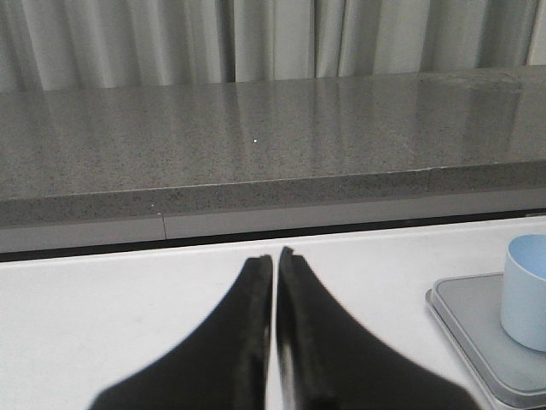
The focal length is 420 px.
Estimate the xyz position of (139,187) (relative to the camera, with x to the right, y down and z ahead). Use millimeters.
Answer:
(-176, 2, 551)

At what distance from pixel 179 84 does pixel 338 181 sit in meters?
0.702

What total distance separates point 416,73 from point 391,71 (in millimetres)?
71

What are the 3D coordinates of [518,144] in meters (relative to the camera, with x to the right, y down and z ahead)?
(0.374, -0.063, 0.646)

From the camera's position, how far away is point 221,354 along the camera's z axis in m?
0.068

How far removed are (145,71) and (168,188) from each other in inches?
26.88

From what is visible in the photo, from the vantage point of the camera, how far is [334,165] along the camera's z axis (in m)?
0.595

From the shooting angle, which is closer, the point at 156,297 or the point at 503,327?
the point at 503,327

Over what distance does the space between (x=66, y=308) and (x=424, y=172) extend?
1.578ft

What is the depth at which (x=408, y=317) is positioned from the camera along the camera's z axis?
0.458m

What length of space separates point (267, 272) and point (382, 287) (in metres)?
0.425

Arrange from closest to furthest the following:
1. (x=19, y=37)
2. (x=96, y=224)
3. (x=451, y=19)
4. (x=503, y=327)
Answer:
(x=503, y=327)
(x=96, y=224)
(x=19, y=37)
(x=451, y=19)

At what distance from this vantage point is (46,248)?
1.875ft

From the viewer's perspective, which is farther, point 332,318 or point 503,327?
point 503,327

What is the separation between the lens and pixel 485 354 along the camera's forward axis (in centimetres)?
36.6

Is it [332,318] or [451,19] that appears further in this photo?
[451,19]

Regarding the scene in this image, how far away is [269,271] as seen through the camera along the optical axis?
0.111 m

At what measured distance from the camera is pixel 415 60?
115.3 centimetres

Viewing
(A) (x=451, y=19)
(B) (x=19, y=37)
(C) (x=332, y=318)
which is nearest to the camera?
(C) (x=332, y=318)

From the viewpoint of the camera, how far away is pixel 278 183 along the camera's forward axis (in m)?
0.559

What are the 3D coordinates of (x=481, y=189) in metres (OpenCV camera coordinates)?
(0.296, 0.005, 0.599)

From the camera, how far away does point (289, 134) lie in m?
0.721

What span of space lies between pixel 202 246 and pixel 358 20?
0.791 meters
